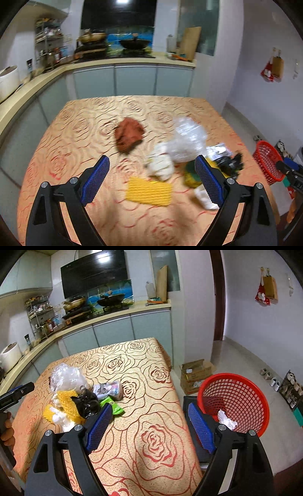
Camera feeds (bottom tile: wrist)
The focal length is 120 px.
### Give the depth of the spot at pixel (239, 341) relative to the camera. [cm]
In camera coordinates, the spot at pixel (239, 341) has a depth of 160.8 centimetres.

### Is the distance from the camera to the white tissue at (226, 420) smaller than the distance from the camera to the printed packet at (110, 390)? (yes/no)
No.

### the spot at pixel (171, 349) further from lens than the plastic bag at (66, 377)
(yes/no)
Yes.

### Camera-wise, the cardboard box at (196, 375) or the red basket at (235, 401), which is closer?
Measured from the camera, the closer of the cardboard box at (196, 375) and the red basket at (235, 401) is the red basket.

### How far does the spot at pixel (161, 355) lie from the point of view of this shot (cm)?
The depth of the spot at pixel (161, 355) is 39.1 centimetres.

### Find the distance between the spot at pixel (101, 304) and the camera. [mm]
Seen from the camera, the spot at pixel (101, 304) lies at a depth of 986 millimetres.

